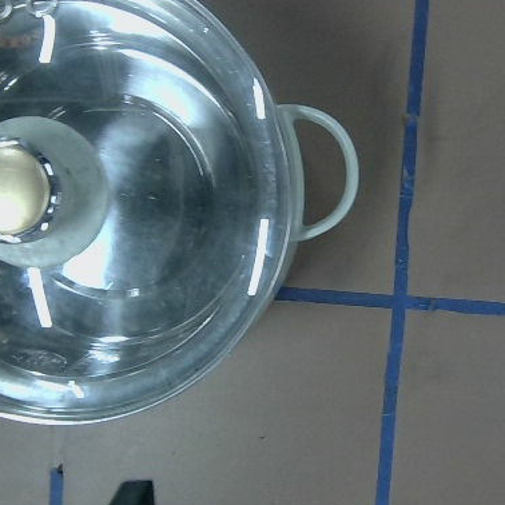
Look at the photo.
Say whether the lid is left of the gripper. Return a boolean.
True
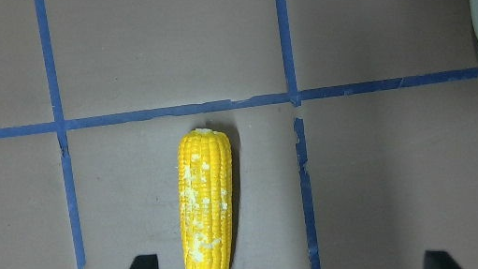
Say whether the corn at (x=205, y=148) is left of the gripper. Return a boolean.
True
